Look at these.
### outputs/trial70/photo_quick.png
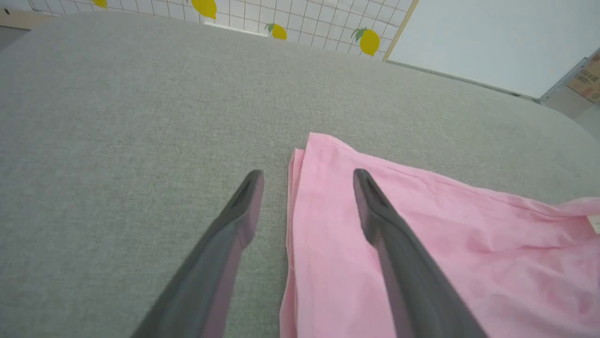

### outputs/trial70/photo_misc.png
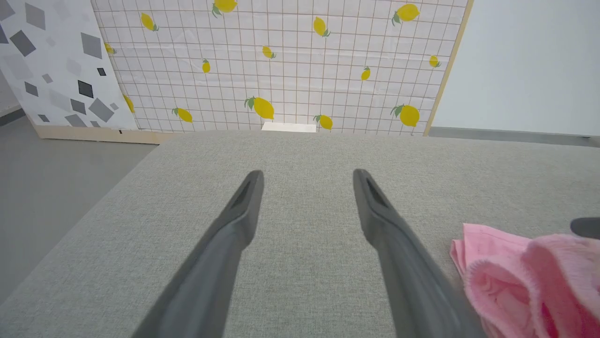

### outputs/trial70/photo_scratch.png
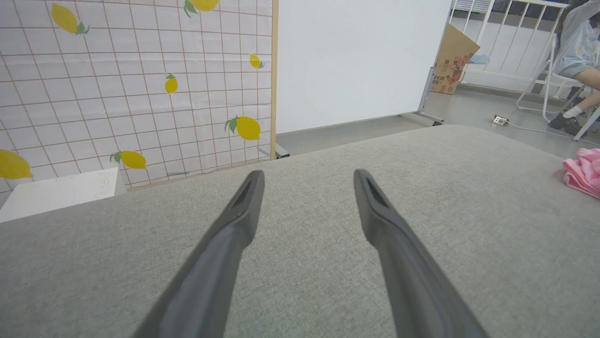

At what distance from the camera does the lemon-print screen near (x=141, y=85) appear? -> Around 54.4 cm.
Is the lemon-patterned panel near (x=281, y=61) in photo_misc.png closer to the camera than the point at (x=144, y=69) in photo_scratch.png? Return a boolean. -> False
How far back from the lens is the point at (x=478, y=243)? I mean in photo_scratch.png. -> Around 18.8 cm.
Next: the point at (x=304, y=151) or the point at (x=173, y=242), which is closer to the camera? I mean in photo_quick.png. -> The point at (x=173, y=242).
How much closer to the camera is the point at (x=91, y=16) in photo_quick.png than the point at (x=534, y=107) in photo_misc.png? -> 70.1 cm.
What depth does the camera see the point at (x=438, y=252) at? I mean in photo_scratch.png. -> Around 17.6 cm.
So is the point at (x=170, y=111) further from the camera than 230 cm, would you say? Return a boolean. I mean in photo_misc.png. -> False
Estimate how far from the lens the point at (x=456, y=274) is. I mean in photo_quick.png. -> Around 16.9 cm.
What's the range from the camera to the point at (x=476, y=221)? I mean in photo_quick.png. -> Around 20.3 cm.
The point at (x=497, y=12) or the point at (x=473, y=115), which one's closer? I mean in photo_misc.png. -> The point at (x=497, y=12).
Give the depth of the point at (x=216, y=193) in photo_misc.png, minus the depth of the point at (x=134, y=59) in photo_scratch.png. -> -21.8 cm.
